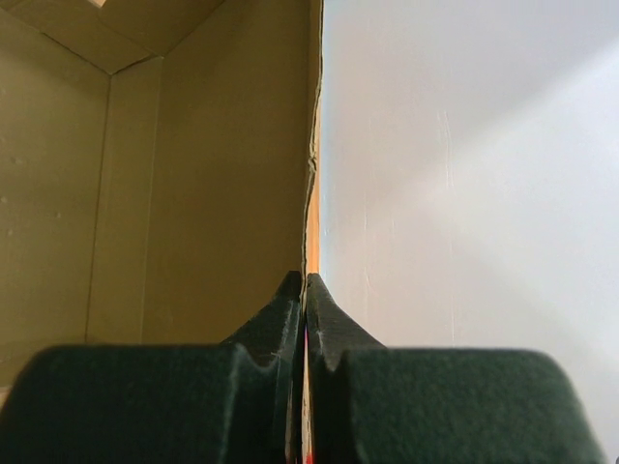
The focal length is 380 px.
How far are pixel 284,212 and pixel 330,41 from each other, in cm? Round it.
70 cm
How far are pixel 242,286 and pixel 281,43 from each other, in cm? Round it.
14 cm
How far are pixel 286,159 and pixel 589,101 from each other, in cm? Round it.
59 cm
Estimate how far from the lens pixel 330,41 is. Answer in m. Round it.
0.78 m
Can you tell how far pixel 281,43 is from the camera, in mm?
214 mm
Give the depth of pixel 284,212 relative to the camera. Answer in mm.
198 mm
